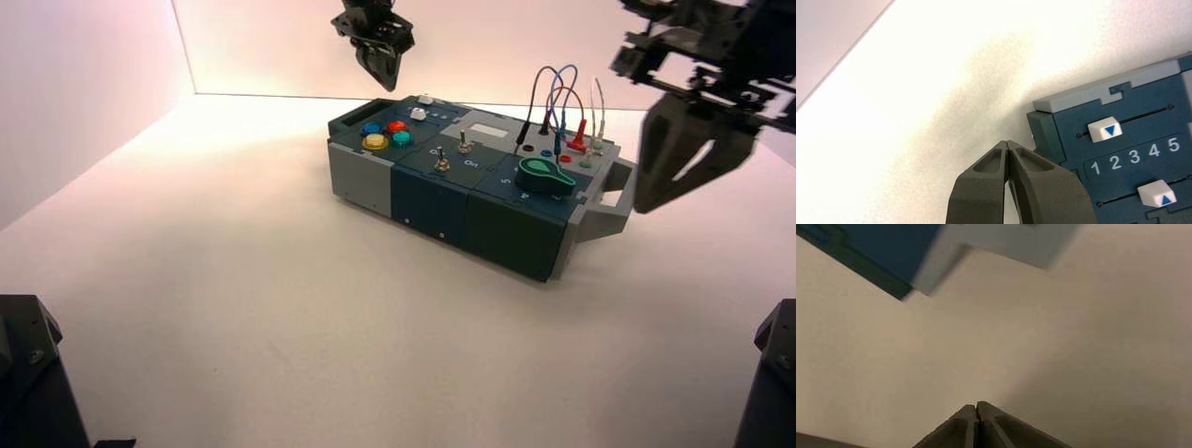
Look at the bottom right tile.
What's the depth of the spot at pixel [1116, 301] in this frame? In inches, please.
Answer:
9.7
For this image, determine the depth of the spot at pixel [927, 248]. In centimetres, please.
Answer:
16.0
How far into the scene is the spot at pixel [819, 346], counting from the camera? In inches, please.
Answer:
12.2
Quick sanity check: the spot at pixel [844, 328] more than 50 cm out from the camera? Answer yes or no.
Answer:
no
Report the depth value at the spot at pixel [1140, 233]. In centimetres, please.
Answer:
22.4
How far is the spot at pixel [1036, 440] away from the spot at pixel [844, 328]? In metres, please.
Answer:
0.238
